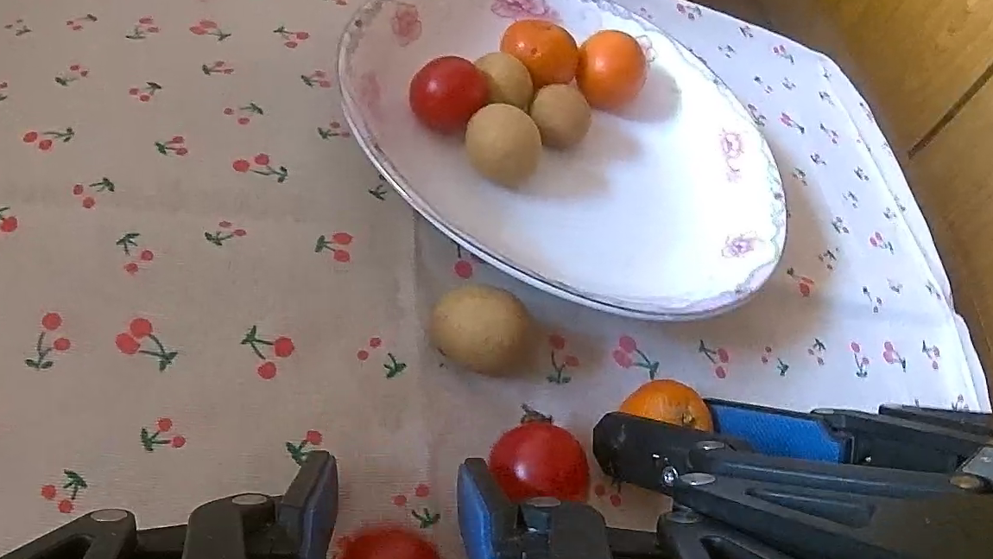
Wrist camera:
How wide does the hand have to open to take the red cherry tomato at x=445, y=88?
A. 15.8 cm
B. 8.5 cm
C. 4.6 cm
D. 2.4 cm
D
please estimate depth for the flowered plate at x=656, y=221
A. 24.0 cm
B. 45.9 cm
A
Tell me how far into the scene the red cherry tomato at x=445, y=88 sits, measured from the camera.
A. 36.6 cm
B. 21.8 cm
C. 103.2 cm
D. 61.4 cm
B
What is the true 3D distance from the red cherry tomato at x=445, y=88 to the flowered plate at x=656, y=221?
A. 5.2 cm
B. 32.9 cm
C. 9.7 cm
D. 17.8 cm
C
